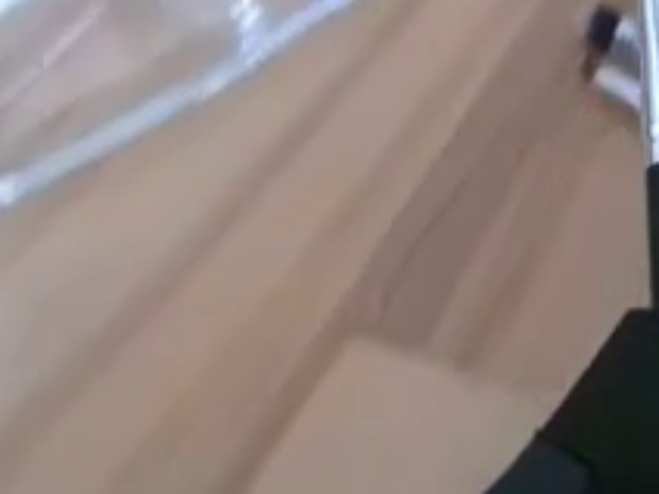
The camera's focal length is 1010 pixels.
Of the two, point (520, 29) and point (57, 492), the one nearest the camera is point (57, 492).
Comparing point (492, 41) with point (268, 380), the object at greater depth is point (492, 41).
Point (620, 132) has a depth from the camera of 6.6 inches.
The Euclidean distance from point (620, 132) to point (362, 119) measures 1.8 inches.
From the look of it, point (296, 259) is 6.6 inches from the camera.
